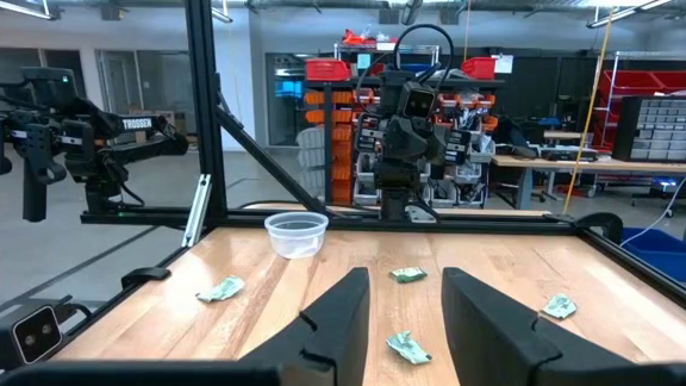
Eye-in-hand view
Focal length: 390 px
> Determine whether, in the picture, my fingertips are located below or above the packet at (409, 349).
above
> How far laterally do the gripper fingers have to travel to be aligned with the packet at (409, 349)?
right by 3.2 cm
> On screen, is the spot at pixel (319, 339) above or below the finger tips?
below
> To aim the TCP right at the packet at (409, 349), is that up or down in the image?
down
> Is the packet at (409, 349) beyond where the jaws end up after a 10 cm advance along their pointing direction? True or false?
true
